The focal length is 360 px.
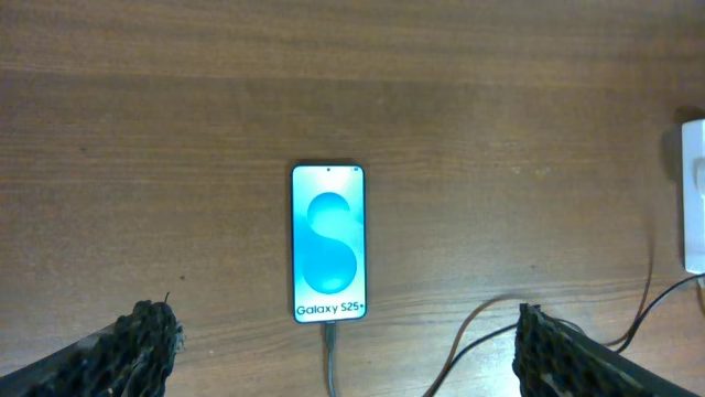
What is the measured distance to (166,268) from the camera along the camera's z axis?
0.34 metres

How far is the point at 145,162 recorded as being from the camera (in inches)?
13.09

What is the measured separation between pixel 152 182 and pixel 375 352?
282 mm

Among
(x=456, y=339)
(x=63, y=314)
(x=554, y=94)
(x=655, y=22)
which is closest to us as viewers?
(x=63, y=314)

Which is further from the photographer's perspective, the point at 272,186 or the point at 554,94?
the point at 554,94

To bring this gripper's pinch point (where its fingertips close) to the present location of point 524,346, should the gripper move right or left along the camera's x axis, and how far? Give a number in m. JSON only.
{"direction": "right", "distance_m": 0.046}

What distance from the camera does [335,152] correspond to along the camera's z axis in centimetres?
37.4

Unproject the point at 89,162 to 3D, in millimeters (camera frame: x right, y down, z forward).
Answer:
(-239, -33, 322)

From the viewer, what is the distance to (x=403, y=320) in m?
0.39

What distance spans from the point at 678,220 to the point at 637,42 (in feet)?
0.81

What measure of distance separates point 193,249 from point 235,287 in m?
0.05

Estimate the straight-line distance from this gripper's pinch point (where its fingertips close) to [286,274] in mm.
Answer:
277

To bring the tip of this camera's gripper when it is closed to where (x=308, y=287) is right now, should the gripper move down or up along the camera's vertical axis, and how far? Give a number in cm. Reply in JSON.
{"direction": "down", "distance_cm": 5.4}

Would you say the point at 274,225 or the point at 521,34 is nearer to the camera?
the point at 274,225

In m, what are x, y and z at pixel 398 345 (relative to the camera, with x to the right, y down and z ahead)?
(0.049, 0.159, 0.388)

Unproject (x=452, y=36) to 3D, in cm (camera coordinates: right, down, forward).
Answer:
(11.3, -18.5, 40.6)

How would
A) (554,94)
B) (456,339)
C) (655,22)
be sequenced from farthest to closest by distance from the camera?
(655,22)
(554,94)
(456,339)

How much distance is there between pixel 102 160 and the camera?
12.76 inches

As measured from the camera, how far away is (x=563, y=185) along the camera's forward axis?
1.442 feet

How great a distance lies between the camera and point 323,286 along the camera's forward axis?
0.36 m

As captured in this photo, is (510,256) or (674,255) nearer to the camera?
(510,256)

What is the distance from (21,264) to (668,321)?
741mm

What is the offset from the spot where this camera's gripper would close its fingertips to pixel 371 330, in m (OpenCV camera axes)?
(0.021, 0.106, 0.286)

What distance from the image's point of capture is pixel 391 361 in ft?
1.27

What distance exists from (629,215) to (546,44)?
0.808 ft

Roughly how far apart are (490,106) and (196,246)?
355 mm

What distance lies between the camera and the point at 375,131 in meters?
0.38
